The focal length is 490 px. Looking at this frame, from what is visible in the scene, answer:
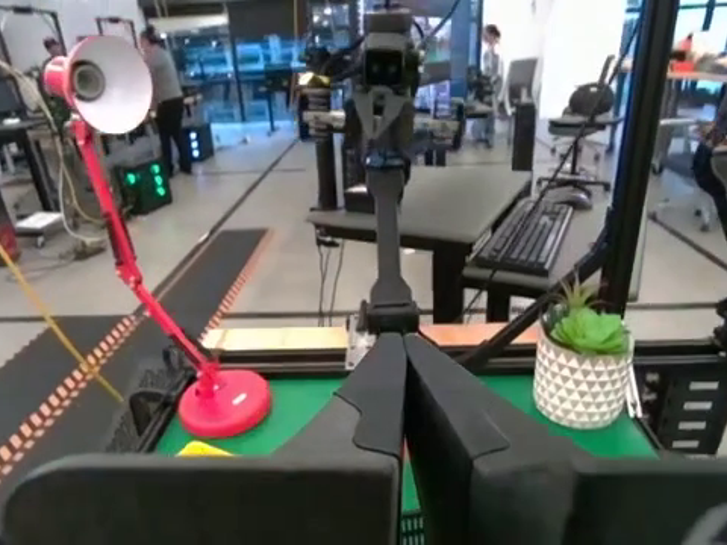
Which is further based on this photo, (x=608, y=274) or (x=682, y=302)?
(x=682, y=302)

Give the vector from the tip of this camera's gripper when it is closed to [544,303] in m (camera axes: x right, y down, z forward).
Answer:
(0.280, 0.029, 0.677)

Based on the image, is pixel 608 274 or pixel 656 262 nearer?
pixel 608 274

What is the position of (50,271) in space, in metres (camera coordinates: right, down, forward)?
(-2.260, -0.006, 3.495)

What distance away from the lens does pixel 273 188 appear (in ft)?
16.960

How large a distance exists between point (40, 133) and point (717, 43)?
237.07 inches

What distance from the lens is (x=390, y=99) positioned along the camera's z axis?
52.8cm

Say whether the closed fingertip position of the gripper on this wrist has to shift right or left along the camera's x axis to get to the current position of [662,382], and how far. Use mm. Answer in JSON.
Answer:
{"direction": "right", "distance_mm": 509}

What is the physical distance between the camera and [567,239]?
3.886 ft

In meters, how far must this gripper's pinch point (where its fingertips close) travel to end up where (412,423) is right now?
0.020

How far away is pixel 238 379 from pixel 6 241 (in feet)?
12.389

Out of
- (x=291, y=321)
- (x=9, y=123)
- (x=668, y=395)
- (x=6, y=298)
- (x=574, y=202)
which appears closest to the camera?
(x=668, y=395)

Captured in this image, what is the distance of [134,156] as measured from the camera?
15.674 ft

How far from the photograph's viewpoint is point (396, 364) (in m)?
0.090

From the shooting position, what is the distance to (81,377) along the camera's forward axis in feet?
7.455

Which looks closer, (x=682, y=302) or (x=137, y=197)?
(x=682, y=302)

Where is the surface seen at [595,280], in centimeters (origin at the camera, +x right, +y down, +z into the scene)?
(36.8, 1.3, 77.8)

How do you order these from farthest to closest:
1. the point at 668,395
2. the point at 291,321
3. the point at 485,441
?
the point at 291,321
the point at 668,395
the point at 485,441

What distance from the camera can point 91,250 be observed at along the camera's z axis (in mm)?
3827

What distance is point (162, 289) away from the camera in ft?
10.200

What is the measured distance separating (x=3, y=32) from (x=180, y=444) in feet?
16.228

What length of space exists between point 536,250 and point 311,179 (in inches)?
173.62

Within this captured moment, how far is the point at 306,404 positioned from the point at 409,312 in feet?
0.744

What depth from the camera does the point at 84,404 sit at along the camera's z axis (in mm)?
2094

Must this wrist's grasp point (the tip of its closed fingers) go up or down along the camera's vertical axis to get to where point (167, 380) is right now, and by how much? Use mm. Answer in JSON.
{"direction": "down", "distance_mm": 166}

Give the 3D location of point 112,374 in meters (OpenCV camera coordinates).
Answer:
(-1.191, 0.486, 2.301)

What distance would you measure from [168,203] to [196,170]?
4.089ft
